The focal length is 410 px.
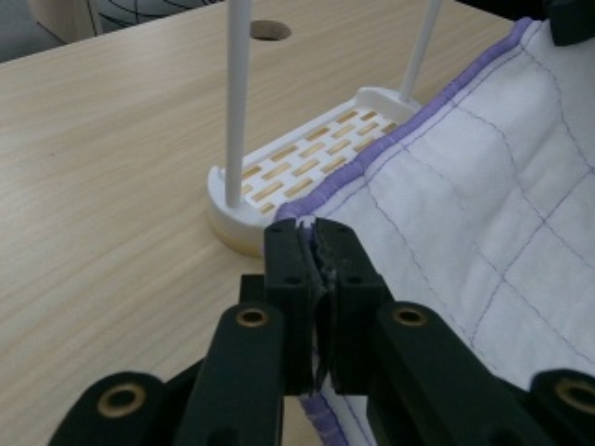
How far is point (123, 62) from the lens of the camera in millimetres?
330

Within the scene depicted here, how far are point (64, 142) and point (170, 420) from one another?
0.250 metres

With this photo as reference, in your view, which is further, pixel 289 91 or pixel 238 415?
pixel 289 91

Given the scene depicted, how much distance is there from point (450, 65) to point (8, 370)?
16.08 inches

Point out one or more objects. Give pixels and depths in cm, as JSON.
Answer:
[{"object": "cloth", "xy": [521, 214], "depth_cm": 21.7}]

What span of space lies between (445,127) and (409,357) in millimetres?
165

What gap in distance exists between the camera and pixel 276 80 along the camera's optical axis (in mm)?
334

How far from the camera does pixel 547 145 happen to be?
0.224 metres

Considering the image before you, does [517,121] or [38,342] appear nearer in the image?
[38,342]

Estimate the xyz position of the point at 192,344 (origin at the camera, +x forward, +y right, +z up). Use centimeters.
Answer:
(17.6, -4.7, -5.4)

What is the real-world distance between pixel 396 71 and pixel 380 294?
1.102ft

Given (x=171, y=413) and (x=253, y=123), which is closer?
(x=171, y=413)

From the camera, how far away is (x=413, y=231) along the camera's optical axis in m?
0.171

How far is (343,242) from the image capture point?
0.094m

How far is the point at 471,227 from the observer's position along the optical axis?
198mm

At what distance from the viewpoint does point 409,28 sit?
0.440 meters

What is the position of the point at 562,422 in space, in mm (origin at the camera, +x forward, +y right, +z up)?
(54, 34, -26)

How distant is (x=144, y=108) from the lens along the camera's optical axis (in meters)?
0.289
